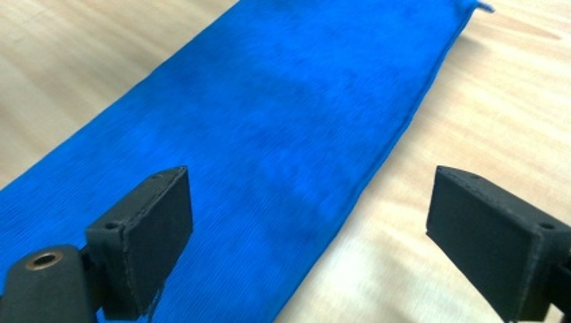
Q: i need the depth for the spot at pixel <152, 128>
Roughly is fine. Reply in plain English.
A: The camera is 17 cm from the spot at pixel <152, 128>.
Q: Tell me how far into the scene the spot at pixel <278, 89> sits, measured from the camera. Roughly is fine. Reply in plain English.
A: Close to 18 cm.
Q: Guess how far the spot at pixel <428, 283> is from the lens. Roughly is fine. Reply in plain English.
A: I'd estimate 12 cm.
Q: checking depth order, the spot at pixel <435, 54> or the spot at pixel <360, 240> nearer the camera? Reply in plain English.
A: The spot at pixel <360, 240>.
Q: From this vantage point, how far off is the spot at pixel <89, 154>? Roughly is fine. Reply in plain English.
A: Somewhere near 16 cm.
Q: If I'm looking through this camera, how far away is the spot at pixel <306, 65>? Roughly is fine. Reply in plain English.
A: Depth: 18 cm.
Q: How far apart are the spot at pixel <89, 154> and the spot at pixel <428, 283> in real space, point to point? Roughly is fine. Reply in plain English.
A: They're about 18 cm apart.
